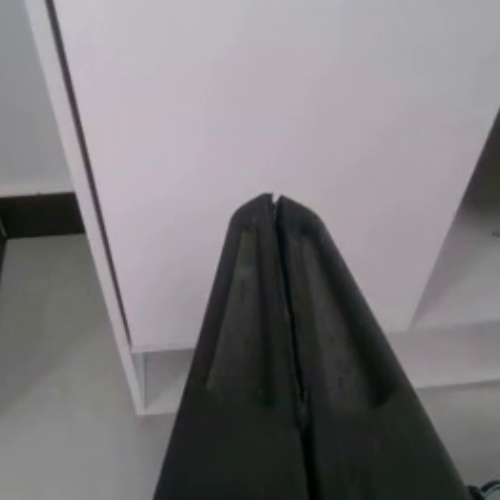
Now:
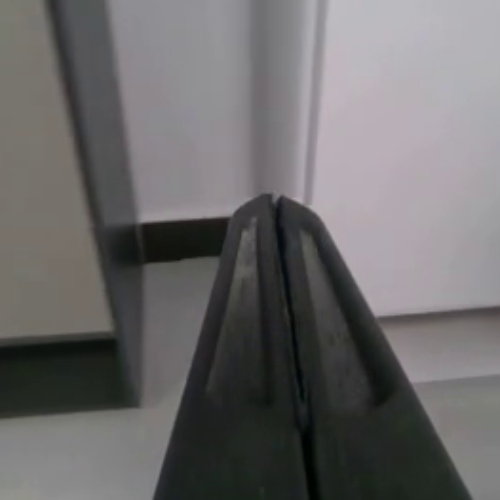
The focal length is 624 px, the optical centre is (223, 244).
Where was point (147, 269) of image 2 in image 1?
[9, 245]
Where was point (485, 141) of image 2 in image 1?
[332, 162]
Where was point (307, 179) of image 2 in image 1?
[98, 206]
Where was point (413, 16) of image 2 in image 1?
[196, 4]
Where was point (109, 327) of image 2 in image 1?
out of view
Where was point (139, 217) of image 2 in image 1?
out of view
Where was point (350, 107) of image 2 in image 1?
[133, 122]
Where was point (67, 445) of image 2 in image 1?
out of view
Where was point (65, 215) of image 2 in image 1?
out of view
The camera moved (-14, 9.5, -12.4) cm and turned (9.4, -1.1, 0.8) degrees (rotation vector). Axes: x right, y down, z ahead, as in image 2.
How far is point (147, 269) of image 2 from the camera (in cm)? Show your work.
Same point in image 1: (9, 245)
Lens distortion: small
With the camera's turn undone = (9, 245) rotated by (-9.4, 1.1, -0.8) degrees = (20, 351)
Shift in x = 20 - 147 = -127 px
Pixels from centre = 20 - 223 = -203 px
Depth = (focal length × move right - pixels from centre × move ahead) / shift = (624 × (-14) - (-203) × (-12.4)) / (-127) = (-8736 - 2517.2) / (-127) = -11253.2 / (-127) = 88.6 cm
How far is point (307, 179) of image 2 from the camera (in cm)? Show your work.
Same point in image 1: (98, 206)
Lens distortion: small
With the camera's turn undone = (98, 206) rotated by (-9.4, 1.1, -0.8) degrees = (110, 310)
Shift in x = 110 - 307 = -197 px
Pixels from centre = 110 - 223 = -113 px
Depth = (focal length × move right - pixels from centre × move ahead) / shift = (624 × (-14) - (-113) × (-12.4)) / (-197) = (-8736 - 1401.2) / (-197) = -10137.2 / (-197) = 51.5 cm
